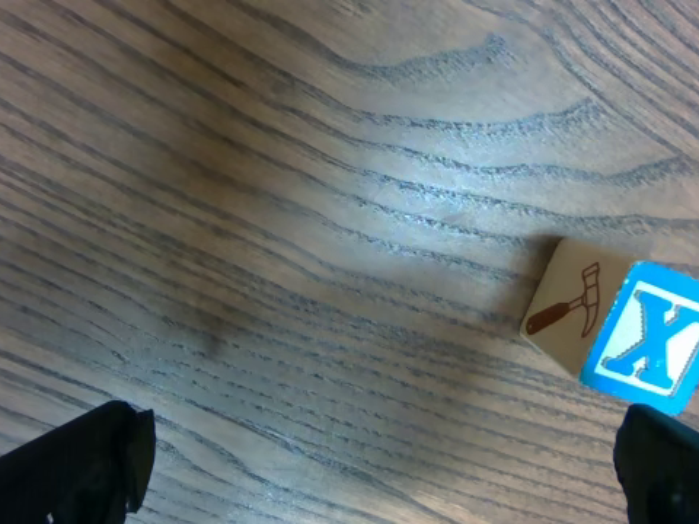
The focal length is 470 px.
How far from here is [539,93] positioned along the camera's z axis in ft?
0.396

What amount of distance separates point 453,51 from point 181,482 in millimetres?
136

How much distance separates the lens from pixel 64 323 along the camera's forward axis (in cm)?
12.1

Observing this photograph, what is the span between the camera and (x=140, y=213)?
0.118m

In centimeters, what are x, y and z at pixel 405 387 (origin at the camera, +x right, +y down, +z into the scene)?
(1.6, 3.6, 13.4)

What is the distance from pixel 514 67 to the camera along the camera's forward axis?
0.119 metres

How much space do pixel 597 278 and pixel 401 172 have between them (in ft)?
0.176

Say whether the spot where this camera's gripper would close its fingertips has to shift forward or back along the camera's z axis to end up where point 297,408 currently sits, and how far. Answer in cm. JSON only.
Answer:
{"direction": "forward", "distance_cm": 3.7}

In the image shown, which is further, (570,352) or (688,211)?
(688,211)

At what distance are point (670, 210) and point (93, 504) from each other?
157mm

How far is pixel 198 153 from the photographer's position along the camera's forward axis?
0.116 metres

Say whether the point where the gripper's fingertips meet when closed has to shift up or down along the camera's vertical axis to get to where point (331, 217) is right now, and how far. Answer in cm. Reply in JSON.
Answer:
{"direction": "up", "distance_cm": 4.5}

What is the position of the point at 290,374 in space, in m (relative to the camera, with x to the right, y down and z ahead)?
(-0.016, 0.031, 0.130)

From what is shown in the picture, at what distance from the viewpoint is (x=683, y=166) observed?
12.8cm

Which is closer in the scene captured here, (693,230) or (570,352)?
(570,352)

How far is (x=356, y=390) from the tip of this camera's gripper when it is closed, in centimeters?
3.7

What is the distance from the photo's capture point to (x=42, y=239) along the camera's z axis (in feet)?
0.383

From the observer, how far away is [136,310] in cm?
12.2

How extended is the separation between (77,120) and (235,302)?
2.22 inches

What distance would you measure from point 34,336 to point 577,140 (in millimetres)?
150

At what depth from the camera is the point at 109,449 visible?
0.298ft

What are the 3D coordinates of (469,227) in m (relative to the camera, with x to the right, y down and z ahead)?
(0.032, -0.009, 0.126)

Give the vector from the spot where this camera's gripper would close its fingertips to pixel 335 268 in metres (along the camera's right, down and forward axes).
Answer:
(-0.006, -0.032, 0.030)

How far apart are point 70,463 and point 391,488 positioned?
0.090 metres
